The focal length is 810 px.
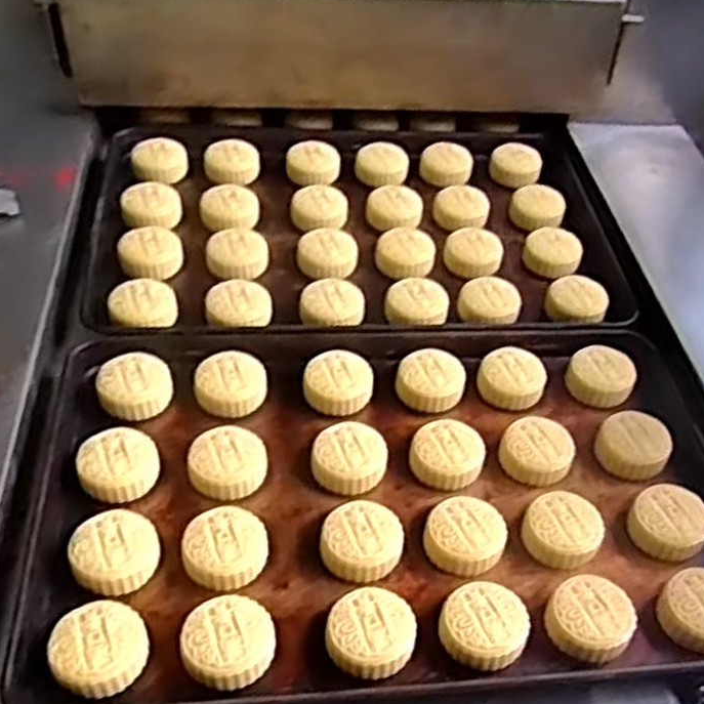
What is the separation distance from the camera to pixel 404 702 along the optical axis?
0.570m

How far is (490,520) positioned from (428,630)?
0.109 m

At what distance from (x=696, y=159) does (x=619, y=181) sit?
100mm

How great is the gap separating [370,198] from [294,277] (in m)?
0.148

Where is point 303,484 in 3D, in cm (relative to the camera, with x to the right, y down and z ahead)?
(-4.3, 12.1, 72.9)

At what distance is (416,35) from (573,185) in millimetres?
273

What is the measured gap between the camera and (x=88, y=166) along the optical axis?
1053 millimetres

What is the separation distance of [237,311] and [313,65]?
0.411 meters

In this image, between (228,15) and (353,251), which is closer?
(353,251)

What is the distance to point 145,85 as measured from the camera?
107.9 cm

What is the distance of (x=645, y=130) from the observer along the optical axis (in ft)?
3.806

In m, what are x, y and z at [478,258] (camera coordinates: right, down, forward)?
(0.148, -0.104, 0.966)

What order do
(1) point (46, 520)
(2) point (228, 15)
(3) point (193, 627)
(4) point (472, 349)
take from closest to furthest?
(3) point (193, 627) < (1) point (46, 520) < (4) point (472, 349) < (2) point (228, 15)

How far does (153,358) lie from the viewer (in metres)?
0.795

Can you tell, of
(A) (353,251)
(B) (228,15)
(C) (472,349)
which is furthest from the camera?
(B) (228,15)

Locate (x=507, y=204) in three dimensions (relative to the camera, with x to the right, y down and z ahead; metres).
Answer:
(0.199, -0.182, 1.058)

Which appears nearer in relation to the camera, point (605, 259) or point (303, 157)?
point (605, 259)

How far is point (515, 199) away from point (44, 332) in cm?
58.0

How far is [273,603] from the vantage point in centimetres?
62.9

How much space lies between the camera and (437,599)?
641 millimetres

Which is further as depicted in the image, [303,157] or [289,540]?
[303,157]

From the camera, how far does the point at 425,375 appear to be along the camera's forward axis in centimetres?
79.5

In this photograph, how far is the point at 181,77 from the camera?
3.571ft
